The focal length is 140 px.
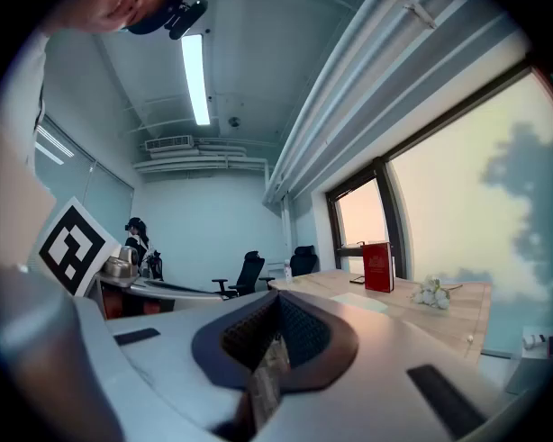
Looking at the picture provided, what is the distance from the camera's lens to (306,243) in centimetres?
214.8

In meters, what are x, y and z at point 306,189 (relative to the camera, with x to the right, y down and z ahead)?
(0.472, -0.494, 2.070)

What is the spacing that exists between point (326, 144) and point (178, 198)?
292.9cm

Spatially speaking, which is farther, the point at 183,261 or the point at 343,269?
the point at 183,261

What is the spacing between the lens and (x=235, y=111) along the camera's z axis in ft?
6.426

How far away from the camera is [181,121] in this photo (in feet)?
6.445

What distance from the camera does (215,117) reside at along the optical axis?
5.885 ft

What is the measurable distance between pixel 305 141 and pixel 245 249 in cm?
213.1

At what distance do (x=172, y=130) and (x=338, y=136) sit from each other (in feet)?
10.129

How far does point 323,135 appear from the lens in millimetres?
1069

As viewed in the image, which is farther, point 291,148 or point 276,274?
point 276,274

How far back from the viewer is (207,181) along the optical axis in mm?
2731

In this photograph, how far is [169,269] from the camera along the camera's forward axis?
2.231 metres

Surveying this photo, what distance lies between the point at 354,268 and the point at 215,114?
10.856 ft

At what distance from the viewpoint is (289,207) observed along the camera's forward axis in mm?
2558

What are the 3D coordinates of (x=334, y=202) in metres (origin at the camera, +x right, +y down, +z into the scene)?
(0.842, -0.274, 1.870)

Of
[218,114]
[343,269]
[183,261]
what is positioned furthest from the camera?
[183,261]

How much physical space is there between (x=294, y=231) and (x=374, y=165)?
68.06 inches

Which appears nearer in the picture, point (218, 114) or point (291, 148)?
point (291, 148)

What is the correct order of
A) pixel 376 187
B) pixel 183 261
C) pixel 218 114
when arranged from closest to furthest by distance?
pixel 376 187
pixel 218 114
pixel 183 261

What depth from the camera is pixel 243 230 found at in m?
2.684

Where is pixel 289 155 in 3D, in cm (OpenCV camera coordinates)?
(13.6, -69.0, 133.8)

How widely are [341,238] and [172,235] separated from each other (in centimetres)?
308.7
